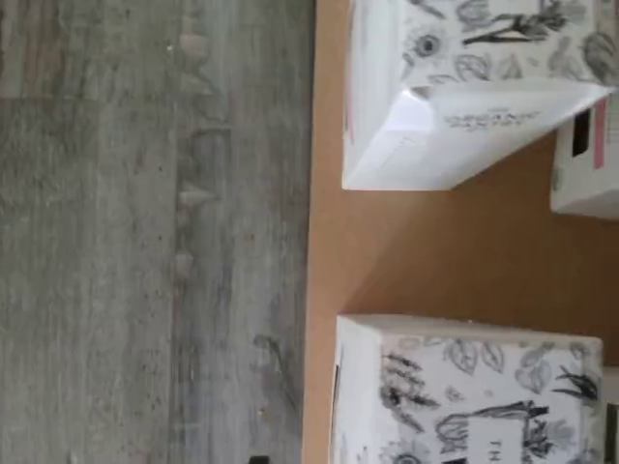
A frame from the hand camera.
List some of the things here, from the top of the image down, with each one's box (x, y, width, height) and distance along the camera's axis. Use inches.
- white floral box: [342, 0, 277, 189], 6.7 in
- white floral box: [550, 94, 69, 125], 12.2 in
- white floral box: [331, 315, 273, 149], 6.3 in

